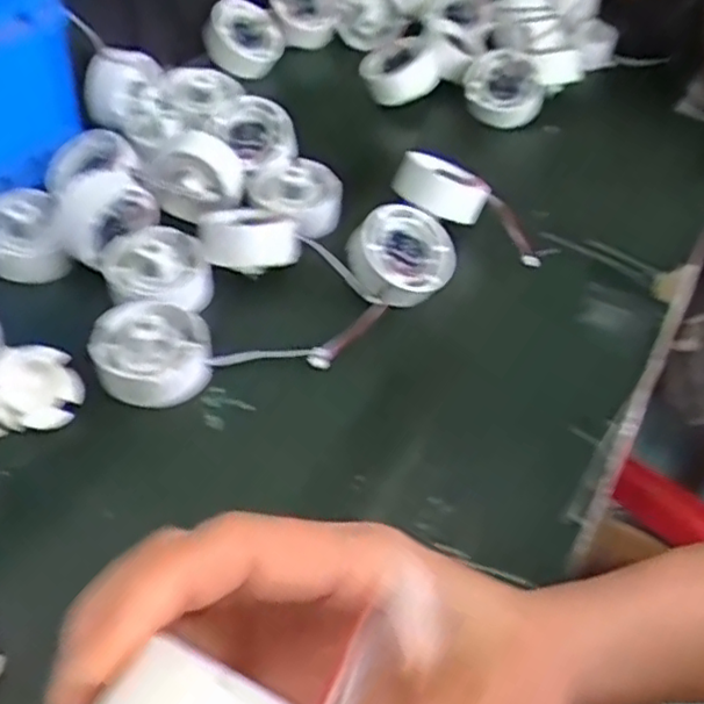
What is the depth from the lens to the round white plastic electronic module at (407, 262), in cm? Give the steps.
Edges: (362, 221), (440, 290)
Real size across the view ≈ 6.1 cm
Apparent size = √((440 - 362)² + (290 - 221)²) = 104 px
Focal length ≈ 740 px
Distance from the camera = focal length · real size / apparent size = 740 · 6.1 / 104 = 43.4 cm
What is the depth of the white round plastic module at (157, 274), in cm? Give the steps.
Edges: (100, 268), (212, 268)
Real size across the view ≈ 6.4 cm
Apparent size = 212 - 100 = 112 px
Distance from the camera = focal length · real size / apparent size = 740 · 6.4 / 112 = 42.3 cm
